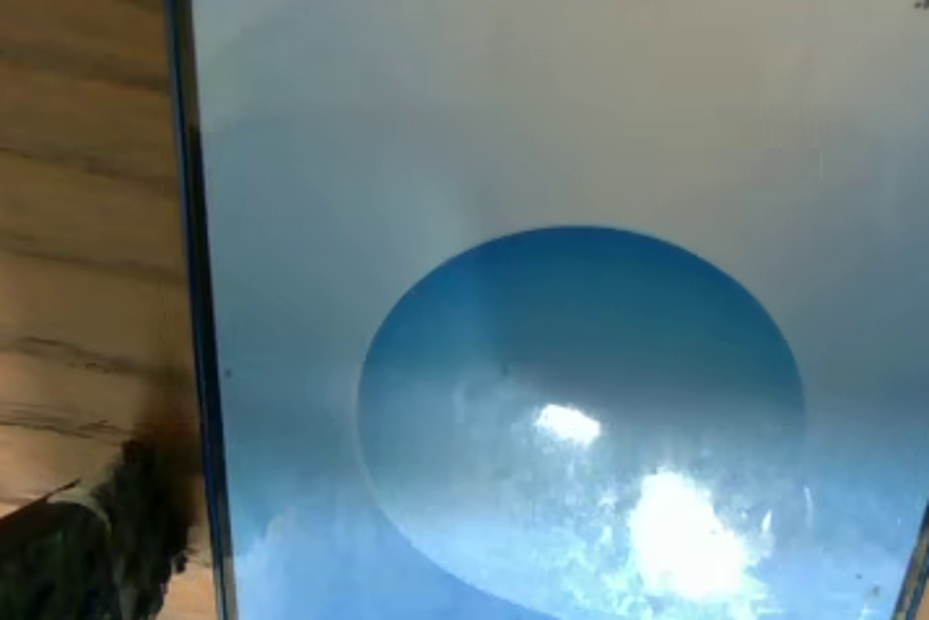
Question: Wrist camera view: which way, up or down, to aim the gripper at the phone located at column 621, row 138? Answer in a sentence.
Answer: Move the hand up.

Question: How much lateral travel brings the tool tip in line with the phone located at column 621, row 138? Measure in meters. Answer in a sentence.
Answer: My estimate is 0.005 meters to the right.

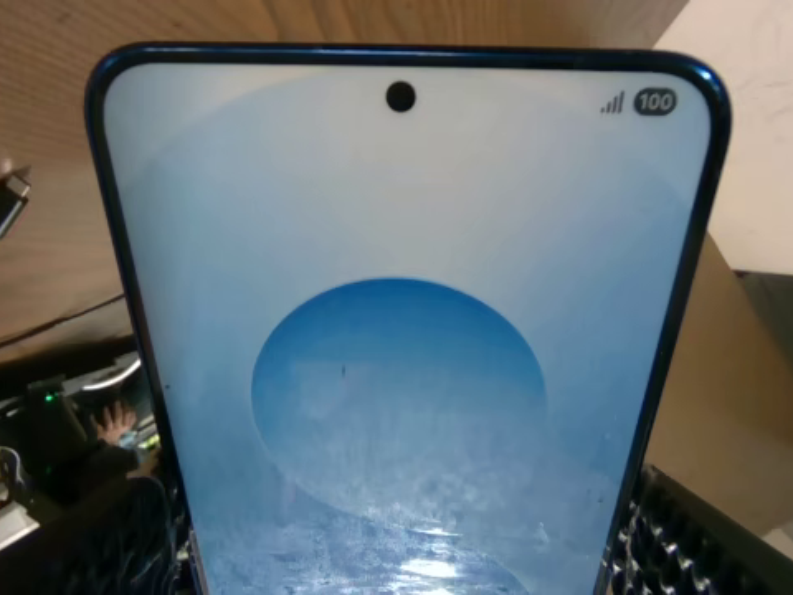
Question: Wrist camera view: which way, up or down, to aim the gripper at the phone located at column 407, row 215? Answer in a sentence.
Answer: Move the hand up.

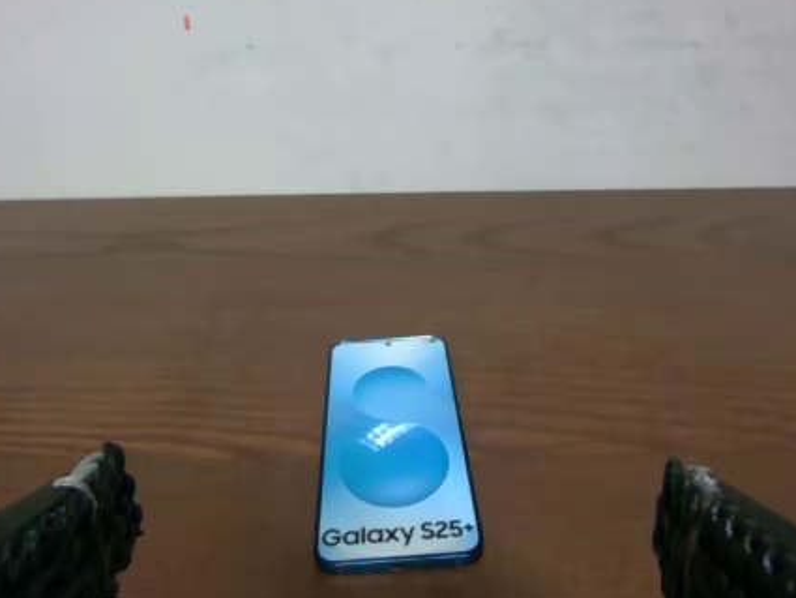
Question: Wrist camera view: which way, up or down, to aim the gripper at the phone located at column 398, row 507? Answer in a sentence.
Answer: Move the hand down.

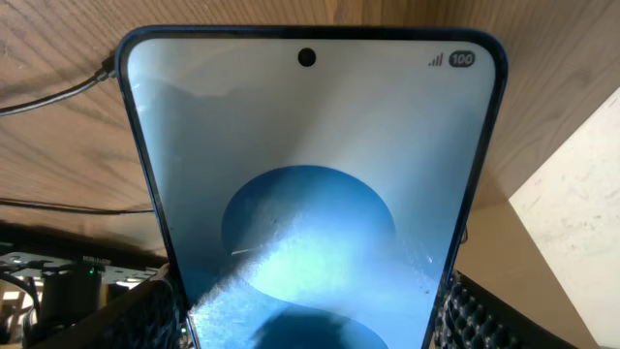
Question: Wrist camera view: which way, up or down, to aim the gripper at the phone located at column 313, row 127? Answer in a sentence.
Answer: Move the hand up.

